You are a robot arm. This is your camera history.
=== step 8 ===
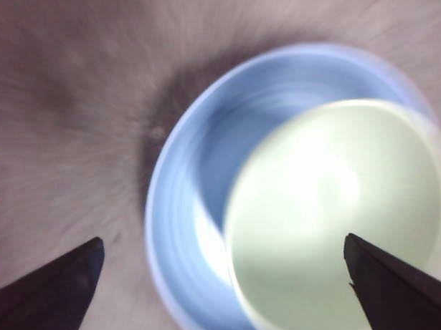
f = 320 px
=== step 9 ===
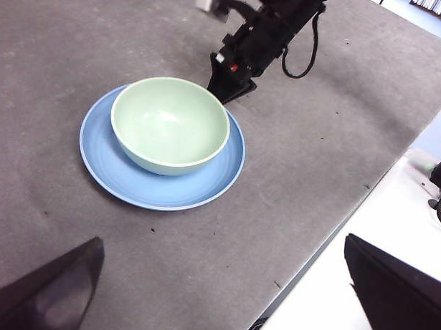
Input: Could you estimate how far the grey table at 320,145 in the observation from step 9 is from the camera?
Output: 523 millimeters from the camera.
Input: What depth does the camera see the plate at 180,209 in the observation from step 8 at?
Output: I'd estimate 201 millimeters.
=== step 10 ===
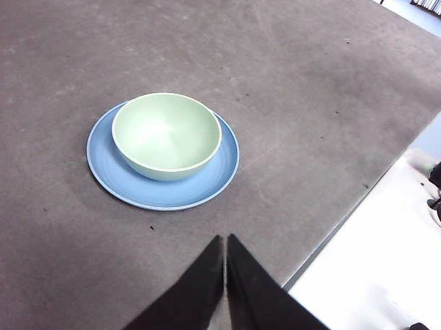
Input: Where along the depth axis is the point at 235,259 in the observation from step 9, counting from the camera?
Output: The point at 235,259 in the observation from step 9 sits about 382 millimeters away.
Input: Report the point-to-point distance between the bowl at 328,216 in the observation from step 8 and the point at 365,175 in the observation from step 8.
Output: That's roughly 38 millimeters.
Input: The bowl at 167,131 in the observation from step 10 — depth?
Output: The bowl at 167,131 in the observation from step 10 sits about 469 millimeters away.
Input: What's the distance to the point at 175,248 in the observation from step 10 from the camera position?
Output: It's 380 millimeters away.
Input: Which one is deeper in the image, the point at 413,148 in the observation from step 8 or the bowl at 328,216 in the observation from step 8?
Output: It would be the bowl at 328,216 in the observation from step 8.
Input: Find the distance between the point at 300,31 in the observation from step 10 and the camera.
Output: It's about 741 millimeters away.
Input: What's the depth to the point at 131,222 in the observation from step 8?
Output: I'd estimate 207 millimeters.
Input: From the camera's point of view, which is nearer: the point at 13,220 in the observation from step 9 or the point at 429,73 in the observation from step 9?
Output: the point at 13,220 in the observation from step 9
